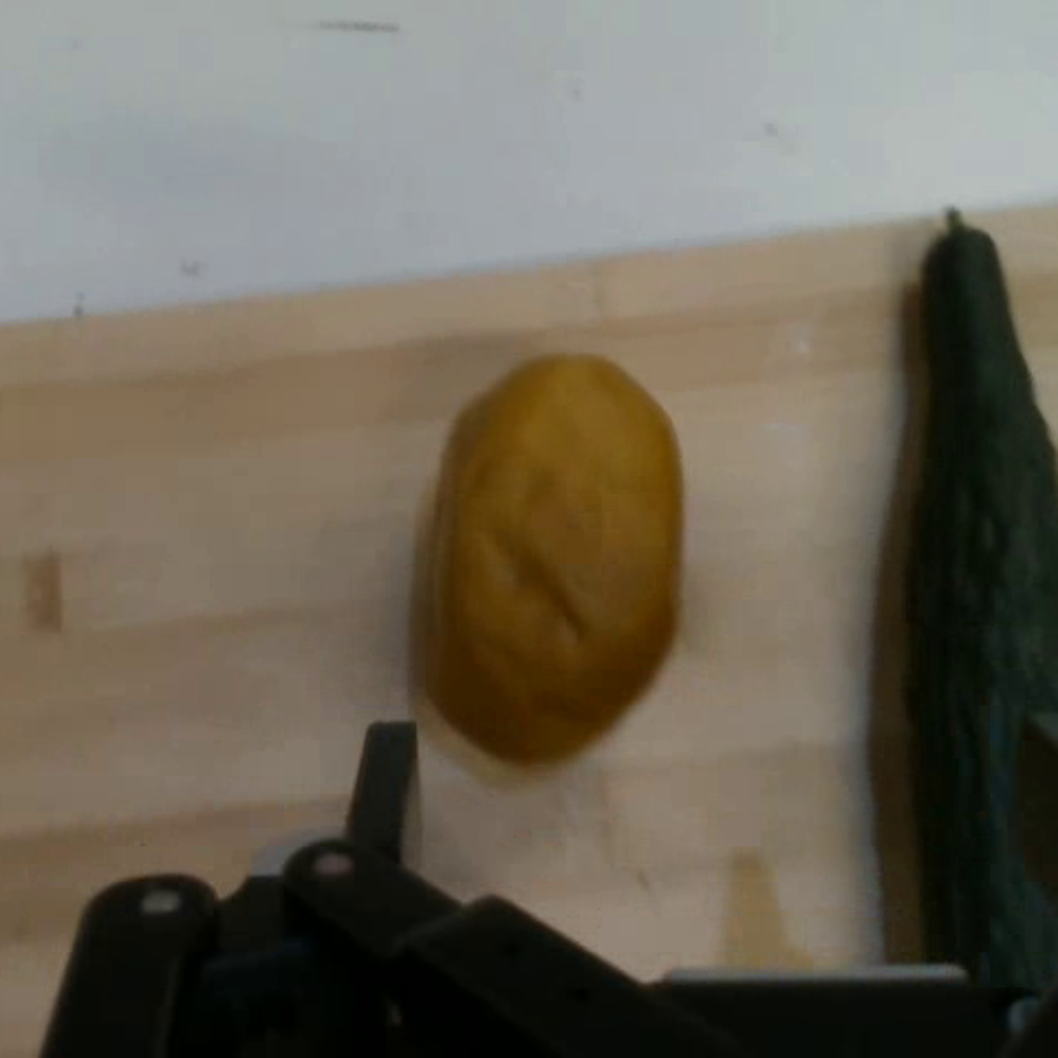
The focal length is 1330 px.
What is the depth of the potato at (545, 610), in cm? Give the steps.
Real size ≈ 8.9 cm
Edges: (530, 767), (571, 355)
Apparent size = sqrt((571 - 530)^2 + (767 - 355)^2) = 414 px
Distance = focal length * real size / apparent size = 1330 * 8.9 / 414 = 28.6 cm
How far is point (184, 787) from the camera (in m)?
0.306
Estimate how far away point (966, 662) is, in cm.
28.1
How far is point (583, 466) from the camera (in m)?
0.275
